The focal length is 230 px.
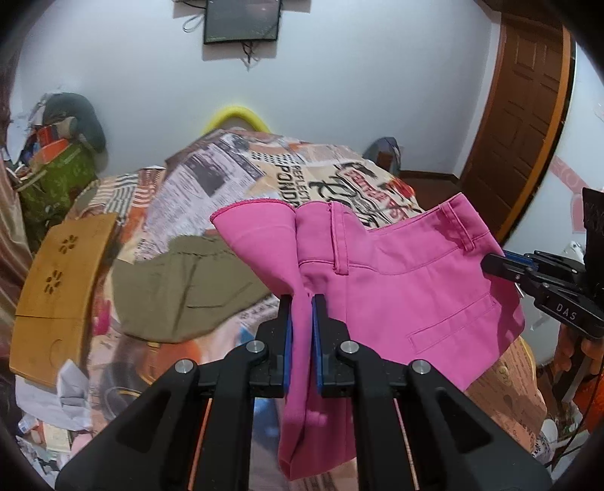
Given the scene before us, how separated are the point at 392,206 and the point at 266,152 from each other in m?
0.370

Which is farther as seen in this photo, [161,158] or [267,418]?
[161,158]

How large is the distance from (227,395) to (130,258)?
49.7cm

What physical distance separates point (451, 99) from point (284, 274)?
2.194m

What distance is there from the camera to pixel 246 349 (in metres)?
0.078

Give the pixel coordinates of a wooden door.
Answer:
(528, 124)

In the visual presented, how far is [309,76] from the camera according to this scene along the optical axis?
113.1cm

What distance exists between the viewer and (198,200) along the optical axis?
0.502 metres

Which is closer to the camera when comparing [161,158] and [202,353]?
[202,353]

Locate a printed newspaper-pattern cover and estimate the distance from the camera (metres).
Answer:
(242, 178), 0.544 metres

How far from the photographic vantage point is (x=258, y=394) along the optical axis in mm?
67

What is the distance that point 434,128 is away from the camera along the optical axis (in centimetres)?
158.7

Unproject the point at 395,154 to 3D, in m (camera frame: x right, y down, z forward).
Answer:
(0.652, -0.627, 1.465)

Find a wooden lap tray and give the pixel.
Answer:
[57, 286]

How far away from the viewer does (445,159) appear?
1.859 m

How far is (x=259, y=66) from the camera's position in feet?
3.347

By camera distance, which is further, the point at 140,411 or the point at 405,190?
the point at 405,190

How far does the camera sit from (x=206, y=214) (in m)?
0.496

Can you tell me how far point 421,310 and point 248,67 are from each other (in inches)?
55.33

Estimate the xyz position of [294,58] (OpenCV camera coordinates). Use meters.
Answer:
(-0.052, -1.072, 1.029)
